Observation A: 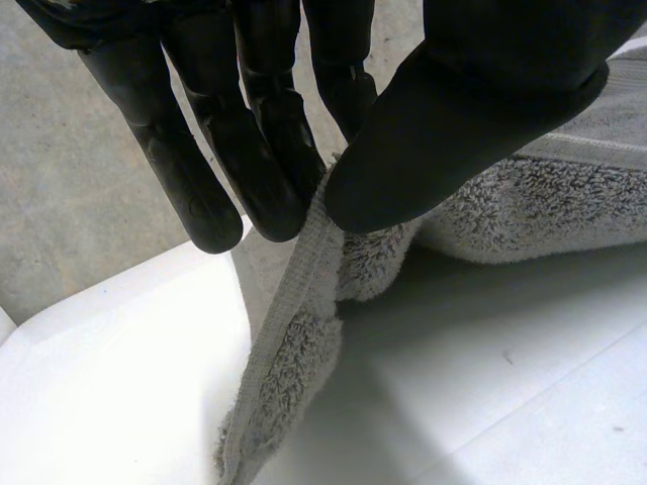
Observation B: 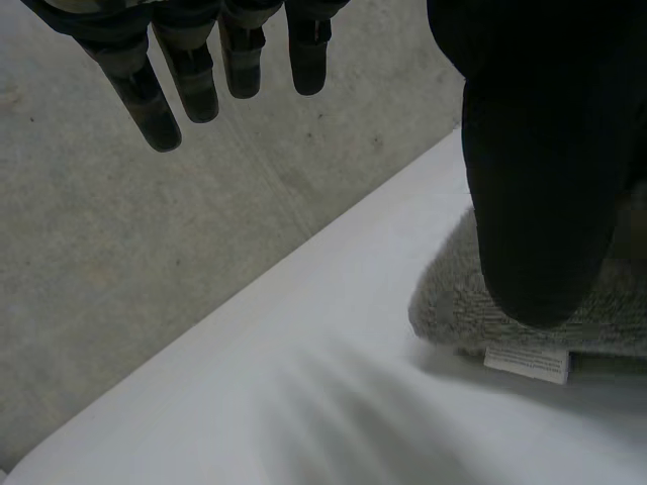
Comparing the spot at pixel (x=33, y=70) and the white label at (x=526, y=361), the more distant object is the spot at pixel (x=33, y=70).
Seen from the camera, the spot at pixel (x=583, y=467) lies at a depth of 16.7 cm.
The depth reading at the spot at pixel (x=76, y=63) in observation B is 55.0 cm.
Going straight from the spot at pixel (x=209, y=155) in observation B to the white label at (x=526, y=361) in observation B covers 55.2 cm.
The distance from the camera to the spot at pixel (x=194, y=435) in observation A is 22.3 cm.
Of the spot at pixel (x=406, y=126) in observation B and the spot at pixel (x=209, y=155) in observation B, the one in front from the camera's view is the spot at pixel (x=209, y=155) in observation B.
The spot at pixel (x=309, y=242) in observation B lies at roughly 69.5 cm from the camera.
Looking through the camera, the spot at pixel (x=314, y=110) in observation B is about 70.1 cm away.
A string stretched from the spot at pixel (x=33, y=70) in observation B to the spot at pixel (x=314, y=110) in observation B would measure 41.4 cm.
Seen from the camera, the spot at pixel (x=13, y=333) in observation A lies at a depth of 53.2 cm.
